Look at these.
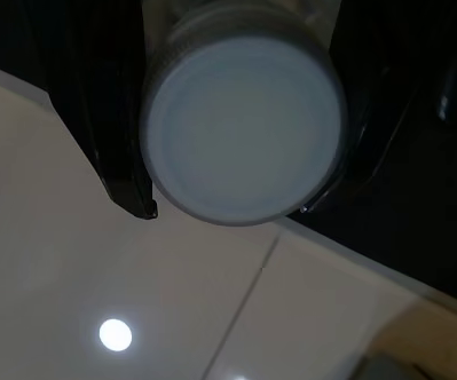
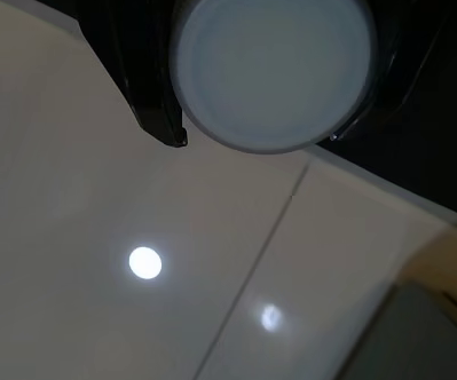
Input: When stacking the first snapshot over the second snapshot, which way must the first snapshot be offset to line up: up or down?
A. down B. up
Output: B
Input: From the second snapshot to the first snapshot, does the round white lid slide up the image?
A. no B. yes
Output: A
